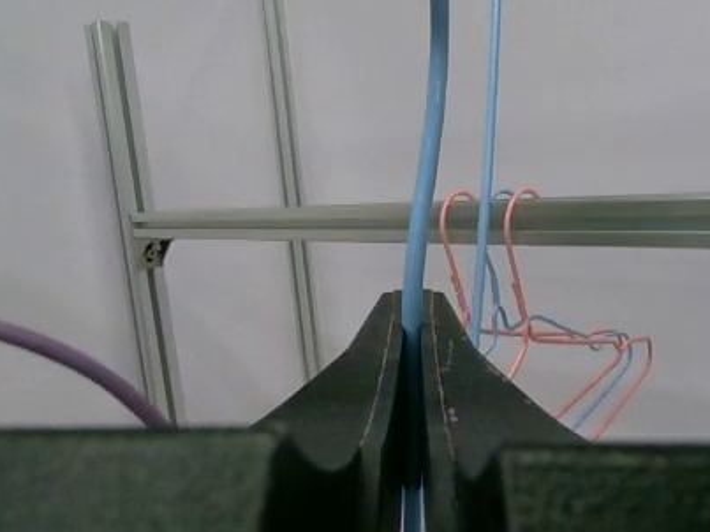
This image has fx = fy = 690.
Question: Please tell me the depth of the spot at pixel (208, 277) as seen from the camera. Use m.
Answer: The camera is 1.063 metres from the spot at pixel (208, 277).

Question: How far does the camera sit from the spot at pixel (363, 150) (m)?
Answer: Approximately 1.018 metres.

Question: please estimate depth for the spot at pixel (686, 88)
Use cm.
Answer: It's 68.9 centimetres away.

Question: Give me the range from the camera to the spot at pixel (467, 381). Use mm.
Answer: It's 95 millimetres away.

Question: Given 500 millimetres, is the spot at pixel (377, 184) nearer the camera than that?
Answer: No.

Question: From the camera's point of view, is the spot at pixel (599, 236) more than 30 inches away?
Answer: No.

